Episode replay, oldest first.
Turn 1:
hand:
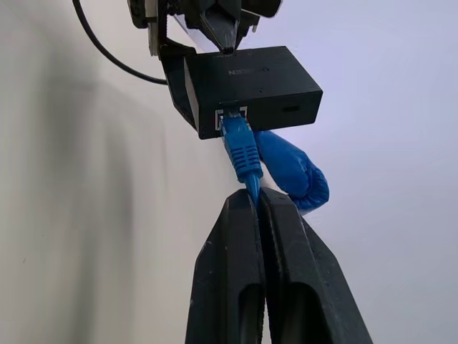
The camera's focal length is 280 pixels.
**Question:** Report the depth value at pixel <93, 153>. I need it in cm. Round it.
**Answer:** 24

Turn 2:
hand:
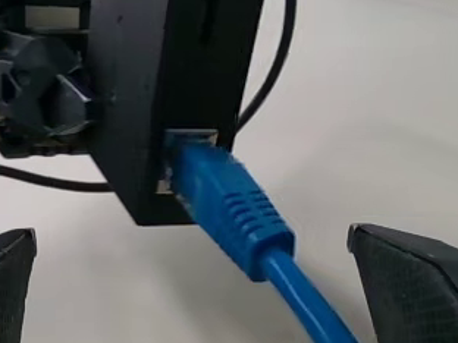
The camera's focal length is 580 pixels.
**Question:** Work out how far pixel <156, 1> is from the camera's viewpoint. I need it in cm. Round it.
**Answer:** 12

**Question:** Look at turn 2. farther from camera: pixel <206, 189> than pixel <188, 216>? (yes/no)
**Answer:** no

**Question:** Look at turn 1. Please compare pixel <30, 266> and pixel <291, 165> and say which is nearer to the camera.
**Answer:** pixel <30, 266>

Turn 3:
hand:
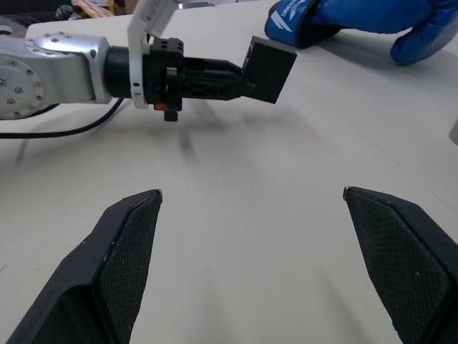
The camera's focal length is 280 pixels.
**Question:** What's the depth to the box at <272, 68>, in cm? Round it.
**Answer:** 28

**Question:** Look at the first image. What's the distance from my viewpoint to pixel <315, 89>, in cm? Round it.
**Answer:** 14

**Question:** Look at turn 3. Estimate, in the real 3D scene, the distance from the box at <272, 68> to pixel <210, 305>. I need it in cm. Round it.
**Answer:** 22

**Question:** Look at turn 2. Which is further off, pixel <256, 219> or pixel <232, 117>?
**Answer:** pixel <232, 117>

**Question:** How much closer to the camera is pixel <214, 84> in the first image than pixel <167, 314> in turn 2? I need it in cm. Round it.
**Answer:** 14

